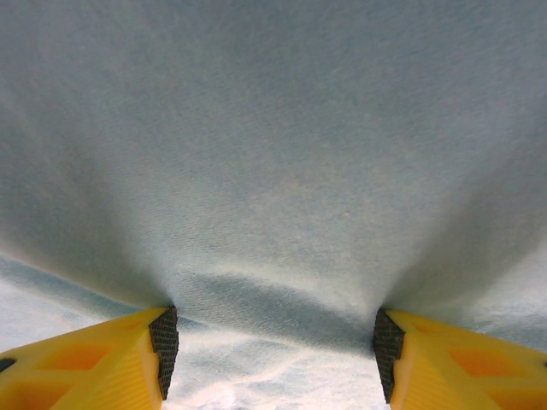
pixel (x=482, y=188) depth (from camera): 2.3 inches
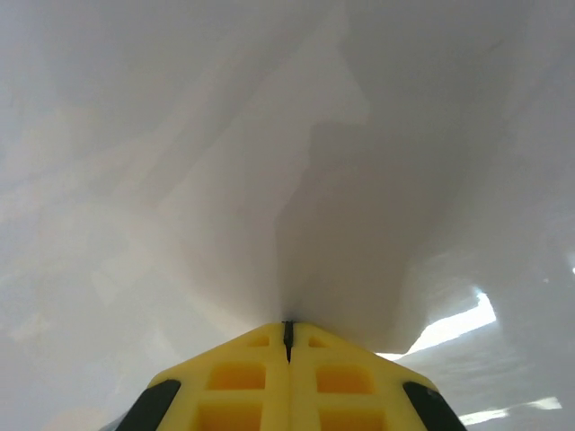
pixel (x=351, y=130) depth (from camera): 2.6 inches
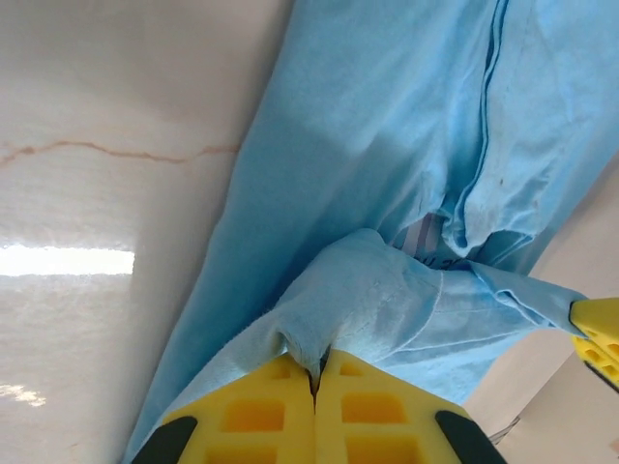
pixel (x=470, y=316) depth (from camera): 8.3 inches
